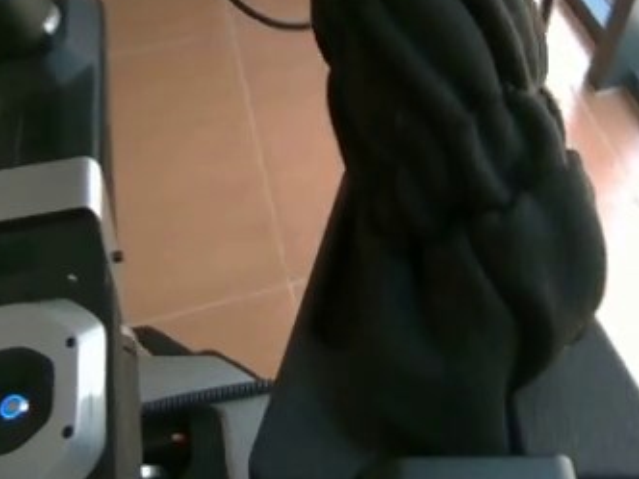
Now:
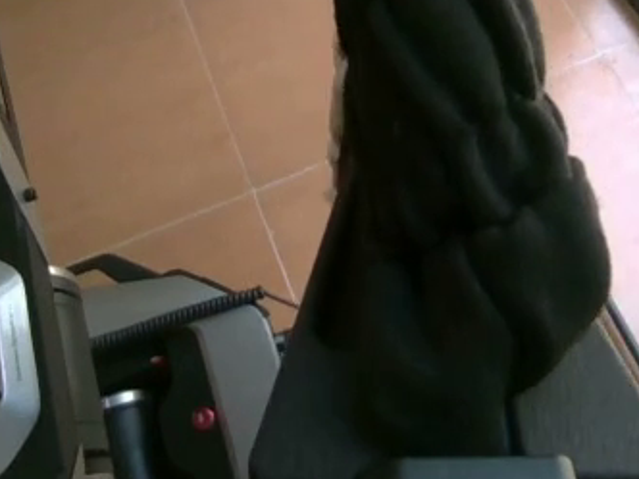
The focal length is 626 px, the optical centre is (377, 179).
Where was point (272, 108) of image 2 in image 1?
[318, 207]
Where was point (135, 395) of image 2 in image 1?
[153, 471]
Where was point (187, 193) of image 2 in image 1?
[227, 278]
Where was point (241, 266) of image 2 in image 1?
[272, 354]
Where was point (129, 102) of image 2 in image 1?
[186, 186]
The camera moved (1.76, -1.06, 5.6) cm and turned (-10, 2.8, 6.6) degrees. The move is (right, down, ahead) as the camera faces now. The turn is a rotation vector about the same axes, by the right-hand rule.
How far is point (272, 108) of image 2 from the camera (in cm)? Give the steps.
Match in image 1: (318, 207)
Lens distortion: small
With the camera's turn undone = (318, 207) rotated by (10, -2.8, -6.6) degrees = (284, 106)
Shift in x = 284 - 272 = 12 px
Pixels from centre = 284 - 377 = -93 px
Depth = (focal length * move right - pixels from centre * move ahead) / shift = (626 * 1.76 - (-93) * 5.6) / 12 = (1101.76 - (-520.8)) / 12 = 1622.56 / 12 = 135.2 cm
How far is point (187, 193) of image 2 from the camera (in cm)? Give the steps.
Match in image 1: (227, 278)
Lens distortion: small
With the camera's turn undone = (227, 278) rotated by (10, -2.8, -6.6) degrees = (203, 187)
Shift in x = 203 - 187 = 16 px
Pixels from centre = 203 - 377 = -174 px
Depth = (focal length * move right - pixels from centre * move ahead) / shift = (626 * 1.76 - (-174) * 5.6) / 16 = (1101.76 - (-974.4)) / 16 = 2076.16 / 16 = 129.8 cm
